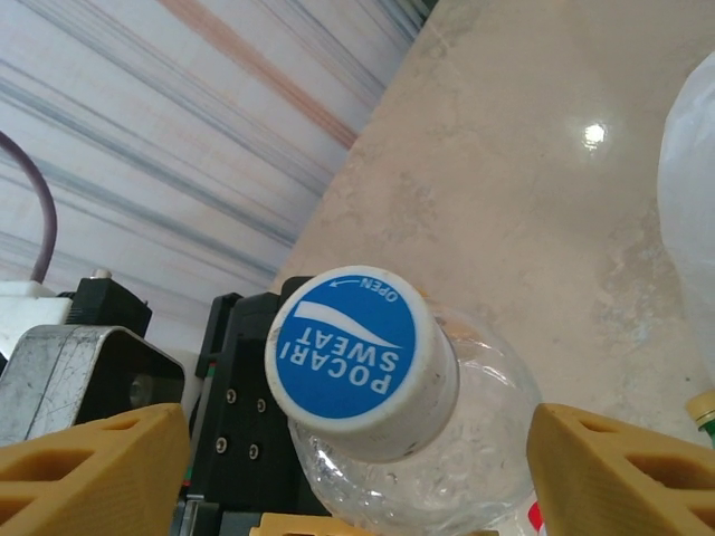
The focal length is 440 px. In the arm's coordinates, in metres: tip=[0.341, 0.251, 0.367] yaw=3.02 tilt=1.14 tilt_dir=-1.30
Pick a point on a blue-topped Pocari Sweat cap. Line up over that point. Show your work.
Blue-topped Pocari Sweat cap: at (360, 363)
Going straight down, the gripper lands at: (665, 495)
Offset right in the image ≈ 0.013 m (as if seen from straight overhead; perspective puts the point's pixel left of the landing spot)
Offset up in the image ≈ 0.007 m
Image right, in the arm's axes = (cos(yaw), sin(yaw)) = (cos(3.02), sin(3.02)) = (-0.993, 0.121)
Image up, in the arm's axes = (-sin(yaw), cos(yaw)) = (-0.121, -0.993)
Move = offset right × image right + offset up × image up = 0.013 × (-0.993, 0.121) + 0.007 × (-0.121, -0.993) = (-0.014, -0.005) m
Goal = tip + move = (0.341, 0.251) + (-0.014, -0.005) = (0.327, 0.246) m
Distance to move = √((-0.014)² + (-0.005)²) = 0.015 m
Lined up to begin with (within 0.02 m)? 0.015 < 0.02, so yes
